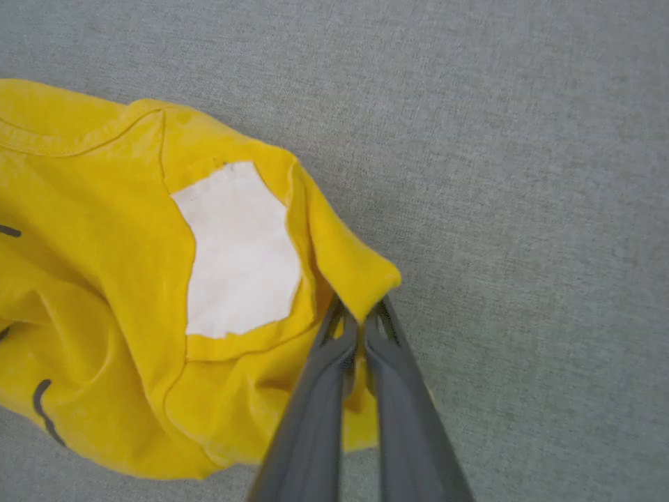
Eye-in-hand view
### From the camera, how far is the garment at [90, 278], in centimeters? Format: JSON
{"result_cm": 15.0}

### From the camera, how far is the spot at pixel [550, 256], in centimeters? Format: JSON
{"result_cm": 12.5}

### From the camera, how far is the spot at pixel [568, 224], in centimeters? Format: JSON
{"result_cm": 12.6}

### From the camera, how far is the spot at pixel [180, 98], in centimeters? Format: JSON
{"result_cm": 19.6}

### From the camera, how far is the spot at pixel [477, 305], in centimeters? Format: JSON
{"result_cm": 12.6}

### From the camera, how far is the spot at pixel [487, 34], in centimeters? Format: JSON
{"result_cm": 16.2}

